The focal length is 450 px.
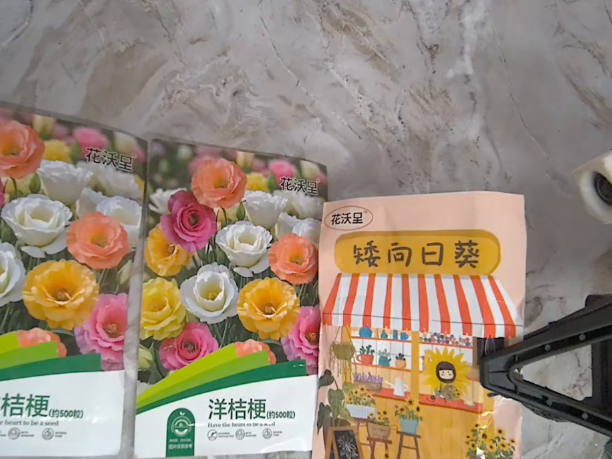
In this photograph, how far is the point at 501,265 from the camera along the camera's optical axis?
241 millimetres

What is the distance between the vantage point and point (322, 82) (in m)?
0.323

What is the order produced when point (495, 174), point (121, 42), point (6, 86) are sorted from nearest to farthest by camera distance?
point (6, 86), point (121, 42), point (495, 174)

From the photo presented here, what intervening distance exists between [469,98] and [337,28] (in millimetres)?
114

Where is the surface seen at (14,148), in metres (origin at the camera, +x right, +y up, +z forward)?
(-0.163, 0.042, 0.240)

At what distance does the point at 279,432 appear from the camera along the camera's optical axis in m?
0.260

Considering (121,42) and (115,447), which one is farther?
(121,42)

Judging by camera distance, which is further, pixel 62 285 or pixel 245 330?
pixel 245 330

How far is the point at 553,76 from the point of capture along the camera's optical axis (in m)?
0.402

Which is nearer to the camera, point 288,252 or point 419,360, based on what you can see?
point 419,360

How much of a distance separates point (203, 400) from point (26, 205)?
0.143 metres

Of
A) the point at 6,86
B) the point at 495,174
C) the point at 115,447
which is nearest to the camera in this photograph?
the point at 115,447

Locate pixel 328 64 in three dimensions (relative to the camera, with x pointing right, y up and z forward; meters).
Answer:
(0.013, 0.105, 0.327)

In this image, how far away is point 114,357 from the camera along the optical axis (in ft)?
0.769

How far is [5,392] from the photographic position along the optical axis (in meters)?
0.213

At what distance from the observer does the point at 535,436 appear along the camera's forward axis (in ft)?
1.075

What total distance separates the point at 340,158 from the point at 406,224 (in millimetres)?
76

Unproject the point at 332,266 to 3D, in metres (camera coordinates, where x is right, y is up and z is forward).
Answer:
(0.015, -0.023, 0.279)

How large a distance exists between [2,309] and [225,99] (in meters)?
0.175

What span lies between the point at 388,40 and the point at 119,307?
25.8 cm

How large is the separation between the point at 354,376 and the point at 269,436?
61mm

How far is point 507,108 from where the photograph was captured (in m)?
0.378

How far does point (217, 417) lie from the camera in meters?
0.250
